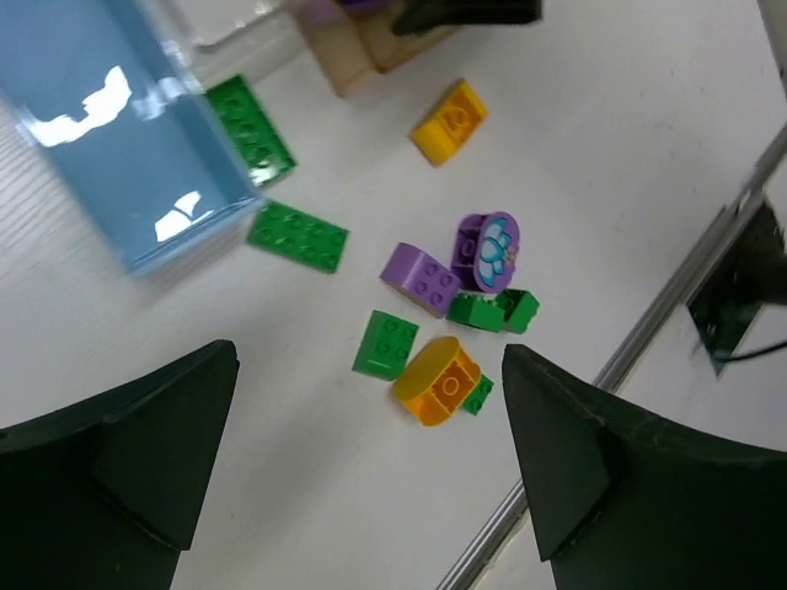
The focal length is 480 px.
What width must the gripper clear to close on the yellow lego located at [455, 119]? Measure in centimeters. 3.4 centimeters
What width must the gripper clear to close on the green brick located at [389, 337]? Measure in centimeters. 3.6 centimeters
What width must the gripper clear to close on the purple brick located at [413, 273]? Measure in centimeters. 3.3 centimeters
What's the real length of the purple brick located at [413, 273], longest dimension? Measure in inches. 2.3 inches
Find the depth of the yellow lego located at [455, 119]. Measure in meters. 0.362 meters
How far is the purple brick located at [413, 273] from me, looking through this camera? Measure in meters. 0.350 meters
